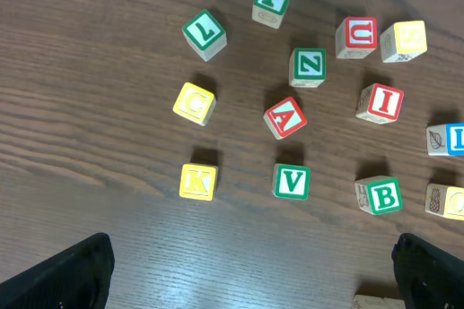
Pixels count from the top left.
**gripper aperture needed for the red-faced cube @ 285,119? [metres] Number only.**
0.032

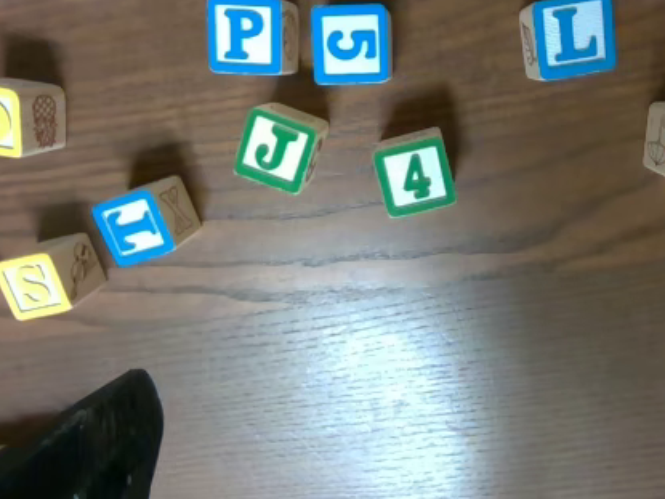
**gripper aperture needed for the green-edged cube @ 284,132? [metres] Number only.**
0.032

